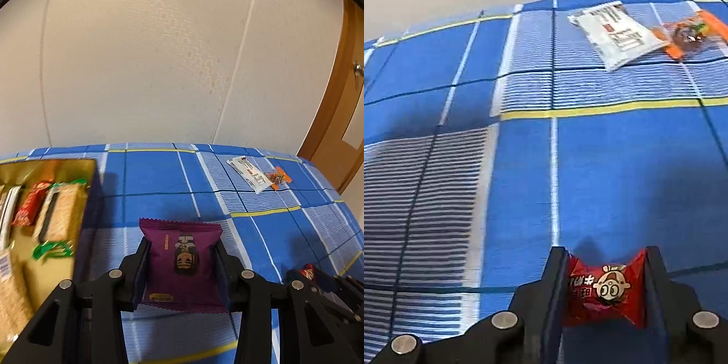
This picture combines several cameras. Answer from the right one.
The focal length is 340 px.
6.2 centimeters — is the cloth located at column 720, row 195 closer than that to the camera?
No.
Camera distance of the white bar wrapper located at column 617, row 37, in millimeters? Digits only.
230
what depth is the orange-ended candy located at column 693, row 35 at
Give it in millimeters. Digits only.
213
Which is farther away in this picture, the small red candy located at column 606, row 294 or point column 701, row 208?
point column 701, row 208
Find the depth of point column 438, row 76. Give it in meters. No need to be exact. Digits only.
0.26
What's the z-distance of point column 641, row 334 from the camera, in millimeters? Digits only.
118
